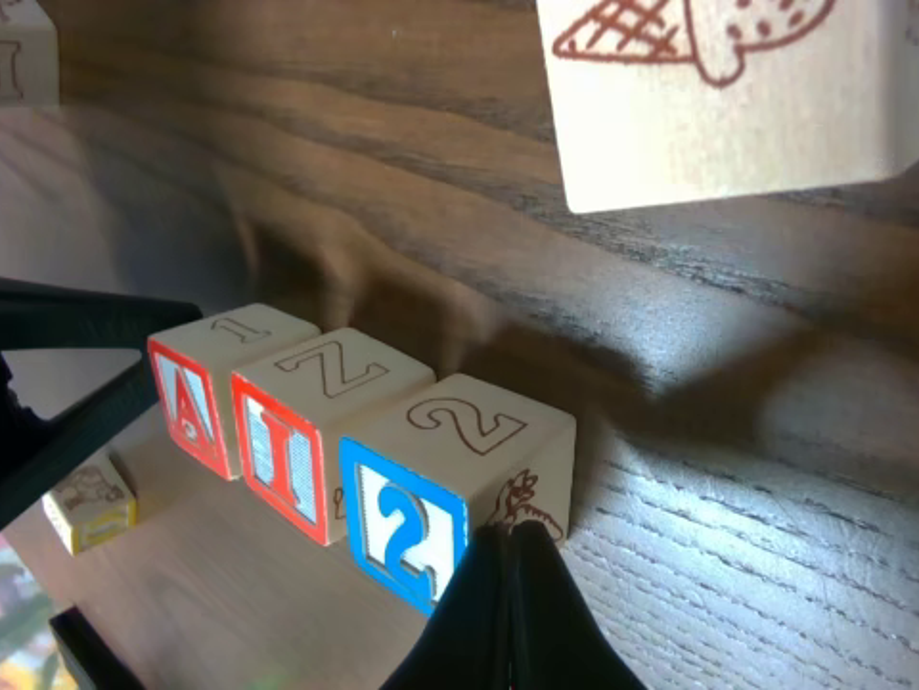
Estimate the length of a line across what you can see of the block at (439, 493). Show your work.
True span ≈ 4.6 cm
Opposite edges: (350, 543), (573, 419)
Span in pixels = sqrt((573 - 350)^2 + (543 - 419)^2) = 255 px
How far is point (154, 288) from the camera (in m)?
0.208
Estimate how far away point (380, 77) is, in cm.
11.3
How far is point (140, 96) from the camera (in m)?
0.171
